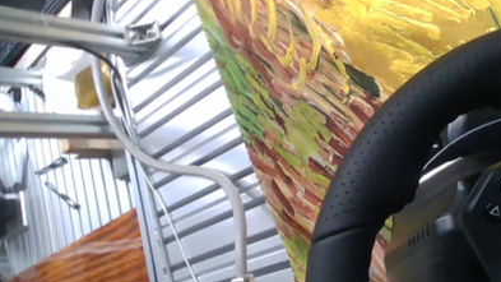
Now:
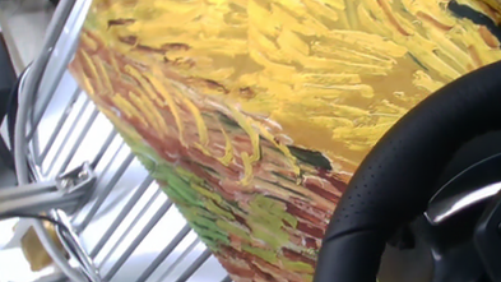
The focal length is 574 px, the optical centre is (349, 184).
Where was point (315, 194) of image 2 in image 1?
[356, 116]
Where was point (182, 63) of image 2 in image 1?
out of view
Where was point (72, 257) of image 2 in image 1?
[117, 106]
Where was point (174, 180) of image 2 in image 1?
[231, 65]
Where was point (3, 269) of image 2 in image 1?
[51, 100]
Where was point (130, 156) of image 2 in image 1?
[198, 29]
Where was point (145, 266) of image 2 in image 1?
[180, 134]
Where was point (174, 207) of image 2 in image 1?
[223, 89]
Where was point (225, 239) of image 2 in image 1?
[260, 134]
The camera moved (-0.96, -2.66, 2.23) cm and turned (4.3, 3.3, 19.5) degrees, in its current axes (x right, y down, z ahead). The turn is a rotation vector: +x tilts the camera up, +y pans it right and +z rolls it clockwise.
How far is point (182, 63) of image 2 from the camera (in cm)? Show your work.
Match in image 1: out of view, so can't triangulate
Depth ≈ 61.4 cm
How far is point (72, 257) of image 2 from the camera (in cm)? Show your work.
Match in image 1: (117, 106)
Lens distortion: small
With the camera's turn undone = (117, 106) rotated by (-4.3, -3.3, -19.5) degrees = (73, 237)
Parallax in y = 237 - 257 = -20 px
Pixels from centre = 237 - 184 = 53 px
Depth = (focal length × move down - pixels from centre × move ahead) / parallax = (574 × (-2.66) - 53 × 2.23) / (-20) = (-1526.84 - 118.19) / (-20) = -1645.03 / (-20) = 82.3 cm
